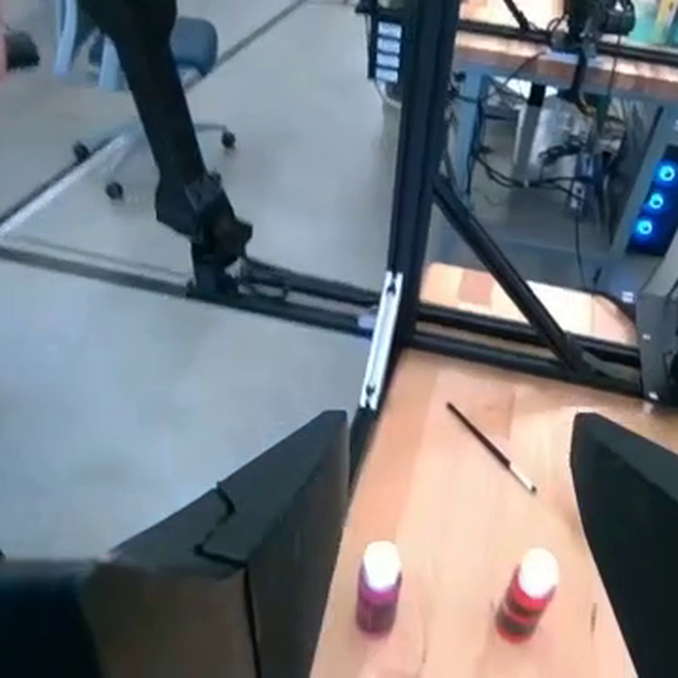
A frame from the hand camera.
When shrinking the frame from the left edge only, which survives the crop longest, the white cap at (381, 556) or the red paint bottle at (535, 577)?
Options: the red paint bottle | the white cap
the red paint bottle
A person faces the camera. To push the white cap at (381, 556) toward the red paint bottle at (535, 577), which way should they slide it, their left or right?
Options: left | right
left
